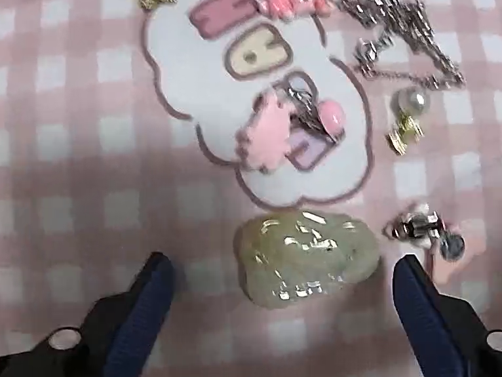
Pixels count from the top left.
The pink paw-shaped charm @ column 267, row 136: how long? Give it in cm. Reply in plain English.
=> It comes to about 2.3 cm.
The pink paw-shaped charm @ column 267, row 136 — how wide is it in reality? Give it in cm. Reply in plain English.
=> Around 1.4 cm across.
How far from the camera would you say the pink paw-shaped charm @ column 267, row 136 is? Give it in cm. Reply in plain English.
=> Close to 12.0 cm.
